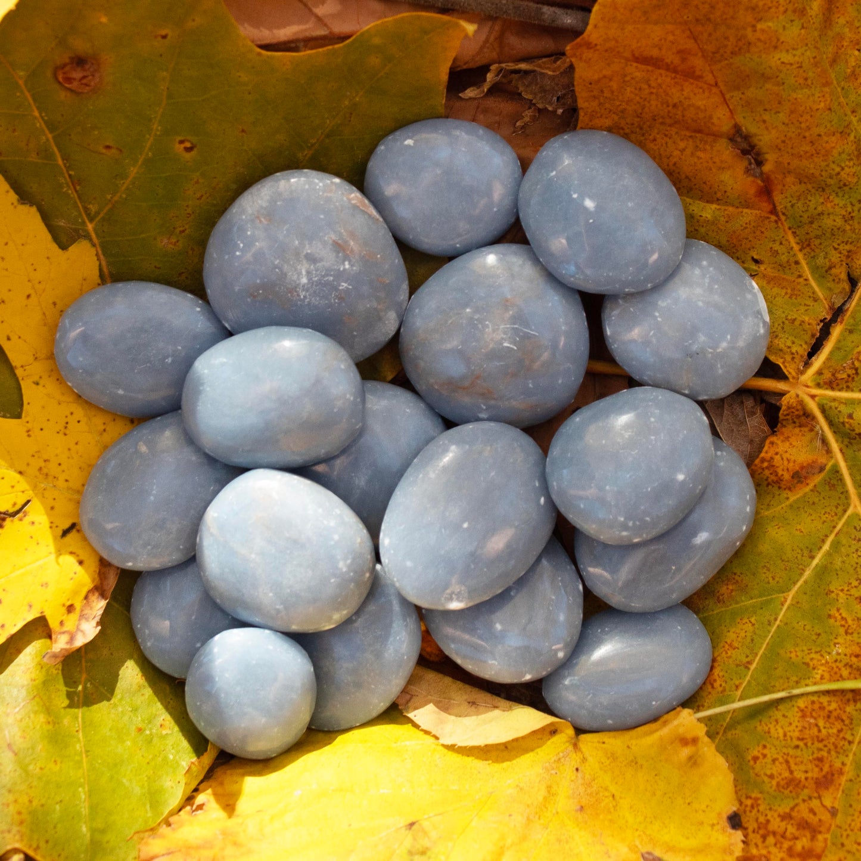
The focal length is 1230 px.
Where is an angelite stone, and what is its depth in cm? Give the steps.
Position in the image: (307, 262)
Edges: (215, 228), (406, 300)
Size in the image = √((406 − 215)² + (300 − 228)²) = 204 px
True size ≈ 3.9 cm
Distance from the camera = focal length × true size ÷ size in the image = 1230 × 3.9 ÷ 204 = 23.5 cm
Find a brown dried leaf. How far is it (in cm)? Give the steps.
Position in the image: (466, 711)
Edges: (400, 696), (568, 730)
Size in the image = √((568 − 400)² + (730 − 696)²) = 171 px
True size ≈ 3.5 cm
Distance from the camera = focal length × true size ÷ size in the image = 1230 × 3.5 ÷ 171 = 25.2 cm
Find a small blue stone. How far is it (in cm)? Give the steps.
Position in the image: (444, 185)
Edges: (365, 172), (516, 197)
Size in the image = √((516 − 365)² + (197 − 172)²) = 153 px
True size ≈ 3.0 cm
Distance from the camera = focal length × true size ÷ size in the image = 1230 × 3.0 ÷ 153 = 24.1 cm
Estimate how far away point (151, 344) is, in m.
0.24
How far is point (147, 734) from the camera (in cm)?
24.3
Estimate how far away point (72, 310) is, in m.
0.23
